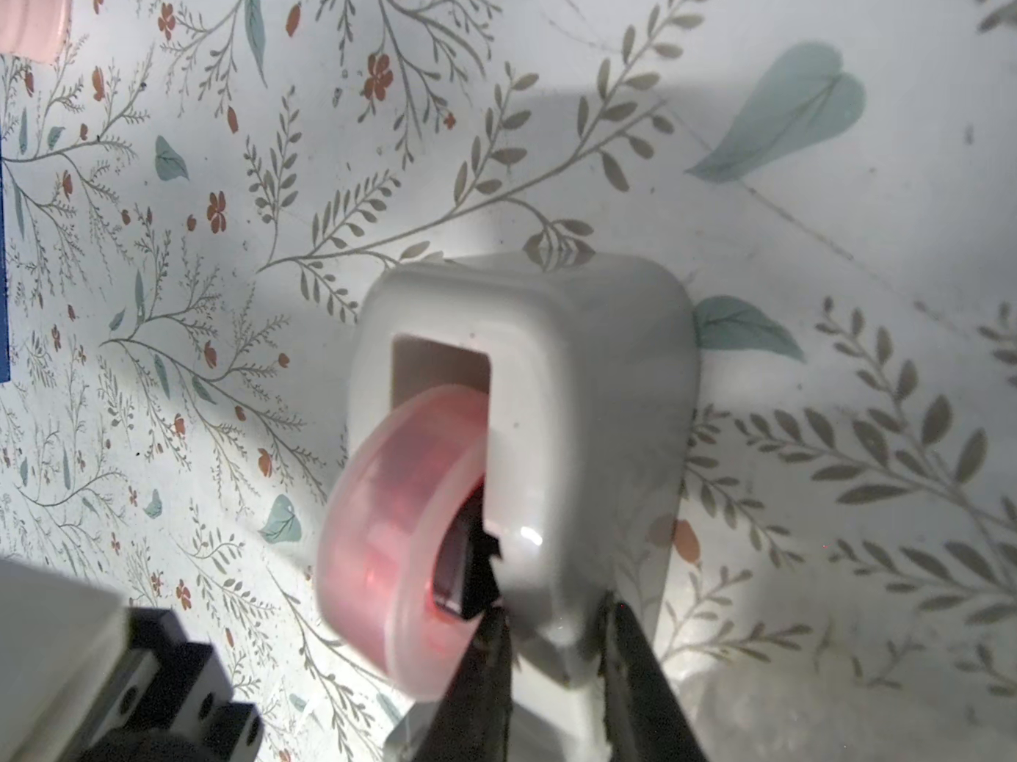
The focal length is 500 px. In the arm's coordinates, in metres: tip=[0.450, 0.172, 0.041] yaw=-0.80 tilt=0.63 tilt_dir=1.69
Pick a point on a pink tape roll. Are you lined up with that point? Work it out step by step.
Pink tape roll: pixel (401, 545)
Going straight down, the gripper lands at: (567, 633)
Error right in the image ~ -0.016 m
Error up in the image ~ 0.024 m
Image right, in the arm's axes = (cos(yaw), sin(yaw)) = (cos(-0.80), sin(-0.80)) = (0.697, -0.717)
Image up, in the arm's axes = (-sin(yaw), cos(yaw)) = (0.717, 0.697)
Move = error right * image right + error up * image up = -0.016 * (0.697, -0.717) + 0.024 * (0.717, 0.697) = (0.006, 0.028) m
Goal = tip + move = (0.450, 0.172) + (0.006, 0.028) = (0.456, 0.200) m
Distance to move = sqrt(0.006**2 + 0.028**2) = 0.029 m
Lined up (within 0.02 m)? 0.029 >= 0.02, so no
